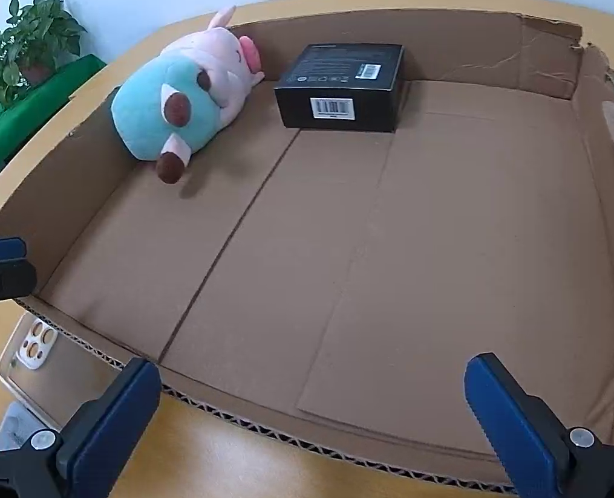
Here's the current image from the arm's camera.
Let me check the distance from the surface at (222, 141) to the surface at (268, 235).
Answer: Close to 0.134 m.
How far is the surface at (557, 378) away from the surface at (459, 460)?
Answer: ~0.060 m
Give the depth of the surface at (268, 235) relative to the camera.
Answer: It's roughly 0.228 m from the lens.
Say the depth of the surface at (71, 140).
Answer: Roughly 0.279 m from the viewpoint.
Give the depth of the surface at (222, 141) relative to the camera.
Answer: 0.316 m from the camera.
farther from camera: the surface at (35, 358) than the surface at (557, 378)? Reply YES or NO.
Answer: YES
